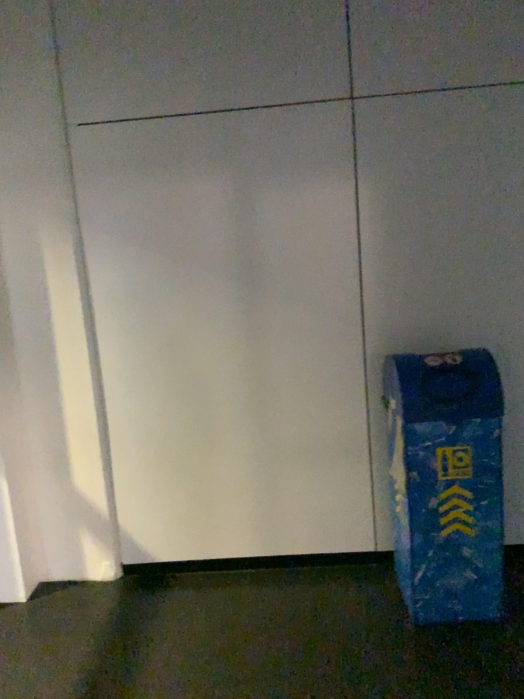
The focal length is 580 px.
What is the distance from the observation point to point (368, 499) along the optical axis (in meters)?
2.76

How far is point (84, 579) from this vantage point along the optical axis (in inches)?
112

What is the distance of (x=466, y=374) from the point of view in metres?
2.20

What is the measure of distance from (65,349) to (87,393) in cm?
23

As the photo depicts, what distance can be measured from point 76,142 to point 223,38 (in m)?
0.78

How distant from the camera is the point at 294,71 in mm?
2477

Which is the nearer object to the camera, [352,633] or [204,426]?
[352,633]

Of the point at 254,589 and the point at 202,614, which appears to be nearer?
the point at 202,614

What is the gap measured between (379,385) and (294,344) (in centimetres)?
42

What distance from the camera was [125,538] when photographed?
9.32 feet

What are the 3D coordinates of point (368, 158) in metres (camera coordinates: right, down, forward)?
(0.47, -0.80, 2.51)

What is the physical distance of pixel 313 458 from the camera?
275 centimetres

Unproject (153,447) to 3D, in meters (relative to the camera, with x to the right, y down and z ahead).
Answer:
(-0.52, 0.51, 2.77)

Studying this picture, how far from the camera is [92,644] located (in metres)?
2.36

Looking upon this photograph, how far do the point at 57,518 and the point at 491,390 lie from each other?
208 centimetres

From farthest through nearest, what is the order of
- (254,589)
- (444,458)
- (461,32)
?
(254,589) → (461,32) → (444,458)

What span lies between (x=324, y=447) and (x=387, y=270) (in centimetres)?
87

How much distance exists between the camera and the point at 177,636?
236cm

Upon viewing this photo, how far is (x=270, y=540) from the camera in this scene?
282cm

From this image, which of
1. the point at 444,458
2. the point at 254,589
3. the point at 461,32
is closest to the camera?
the point at 444,458

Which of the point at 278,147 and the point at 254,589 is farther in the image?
the point at 254,589

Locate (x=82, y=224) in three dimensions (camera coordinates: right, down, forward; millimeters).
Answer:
(-806, -531, 2609)

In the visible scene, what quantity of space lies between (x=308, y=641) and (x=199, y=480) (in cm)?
87
